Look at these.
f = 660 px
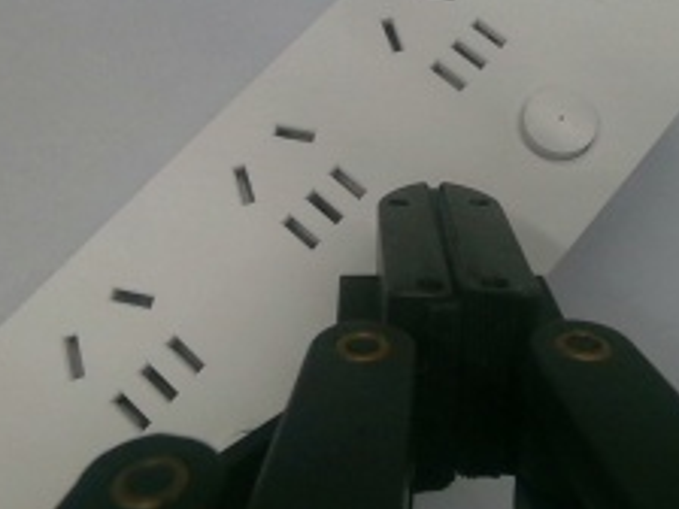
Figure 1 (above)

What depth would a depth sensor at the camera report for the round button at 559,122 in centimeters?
12.4 cm
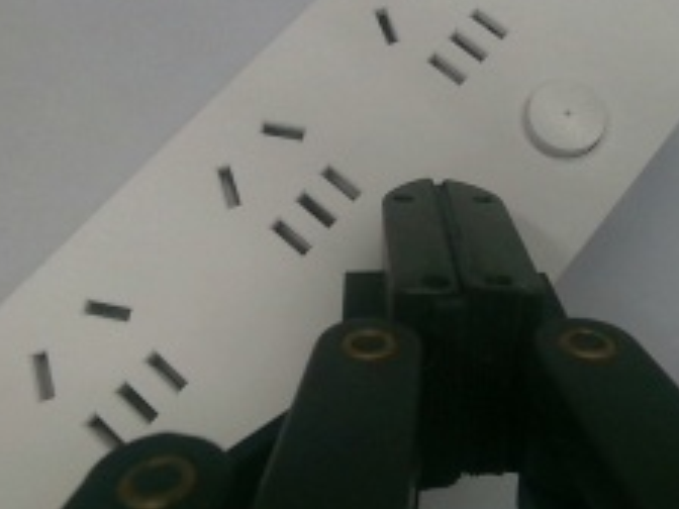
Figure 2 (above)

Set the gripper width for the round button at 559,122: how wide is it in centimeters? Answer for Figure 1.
1.4 cm
